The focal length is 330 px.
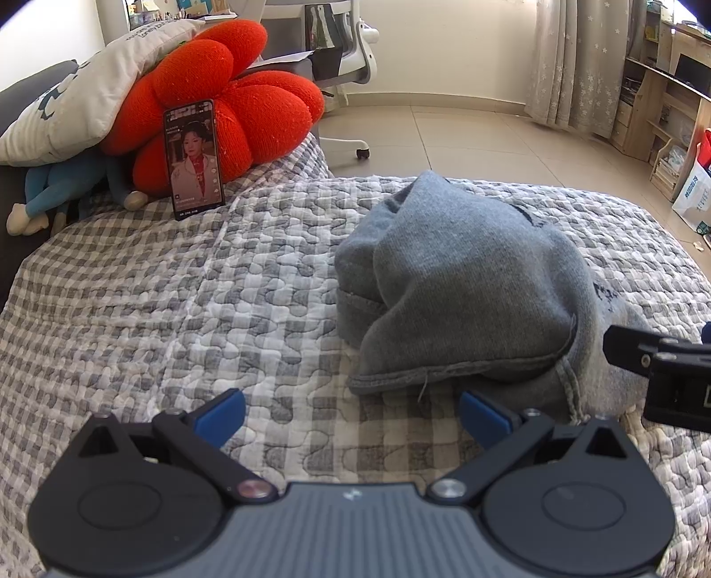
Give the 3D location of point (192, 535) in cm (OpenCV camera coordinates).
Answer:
(-2.8, 3.9, 4.4)

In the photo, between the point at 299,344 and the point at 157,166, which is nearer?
the point at 299,344

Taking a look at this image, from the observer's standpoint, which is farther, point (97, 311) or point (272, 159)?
point (272, 159)

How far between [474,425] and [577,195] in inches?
15.97

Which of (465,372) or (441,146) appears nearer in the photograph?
(465,372)

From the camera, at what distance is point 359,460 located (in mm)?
188

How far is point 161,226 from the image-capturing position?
38.6 centimetres

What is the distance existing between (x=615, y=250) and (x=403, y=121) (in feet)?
5.466

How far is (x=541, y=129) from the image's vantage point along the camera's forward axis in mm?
1589

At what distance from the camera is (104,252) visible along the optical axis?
0.385 meters

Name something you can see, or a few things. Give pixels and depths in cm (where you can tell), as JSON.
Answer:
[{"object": "white pillow", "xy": [85, 94]}, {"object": "ribbed hem", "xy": [445, 371], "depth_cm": 16.7}, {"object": "sweater", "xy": [467, 285], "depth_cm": 16.0}, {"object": "red cushion", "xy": [213, 102]}, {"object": "blue plush toy", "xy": [58, 191]}, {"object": "phone", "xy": [193, 160], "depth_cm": 37.0}]

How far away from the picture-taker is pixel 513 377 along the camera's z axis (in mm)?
161

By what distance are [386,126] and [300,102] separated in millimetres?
1352

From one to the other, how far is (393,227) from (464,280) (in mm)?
54

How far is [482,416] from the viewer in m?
0.111

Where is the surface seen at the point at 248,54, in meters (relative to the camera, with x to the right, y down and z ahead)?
(-0.169, -0.425, 0.404)

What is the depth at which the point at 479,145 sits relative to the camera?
1.389 m

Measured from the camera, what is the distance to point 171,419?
0.085 meters
